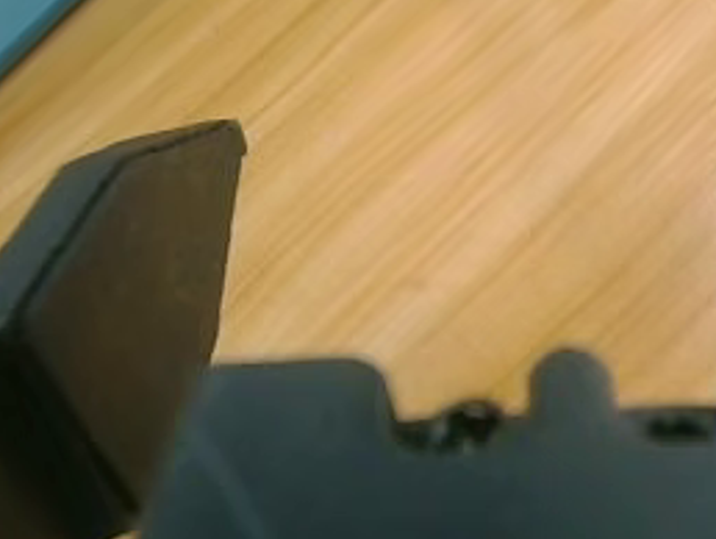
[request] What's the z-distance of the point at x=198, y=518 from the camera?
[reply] 0.054 meters
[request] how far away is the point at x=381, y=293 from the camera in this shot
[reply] 0.273 meters
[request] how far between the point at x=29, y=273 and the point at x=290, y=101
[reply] 0.213 meters
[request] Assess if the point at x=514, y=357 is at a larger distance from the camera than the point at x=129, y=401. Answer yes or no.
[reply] yes
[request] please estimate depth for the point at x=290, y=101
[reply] 0.291 meters
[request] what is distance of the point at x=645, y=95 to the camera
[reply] 0.263 meters
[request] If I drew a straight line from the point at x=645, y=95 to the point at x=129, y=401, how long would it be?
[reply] 0.217 meters
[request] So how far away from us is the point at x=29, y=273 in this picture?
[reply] 0.086 meters
